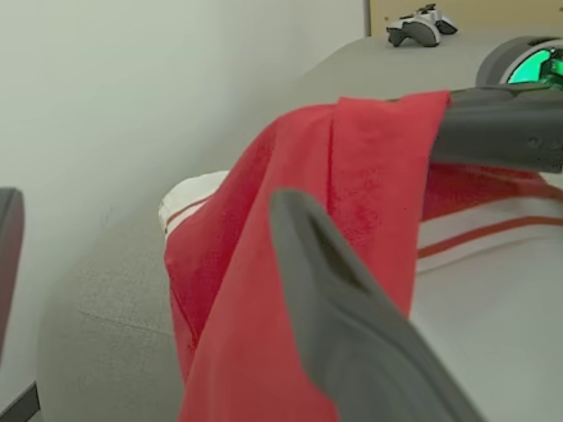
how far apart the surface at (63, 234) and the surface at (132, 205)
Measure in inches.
6.9 inches
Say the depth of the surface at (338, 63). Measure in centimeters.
123.5 centimeters
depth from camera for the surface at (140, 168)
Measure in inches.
44.7 inches
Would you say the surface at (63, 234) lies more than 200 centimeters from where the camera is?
no
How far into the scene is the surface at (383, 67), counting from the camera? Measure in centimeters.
114.9 centimeters
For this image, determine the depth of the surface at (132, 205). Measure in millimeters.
1120 millimeters
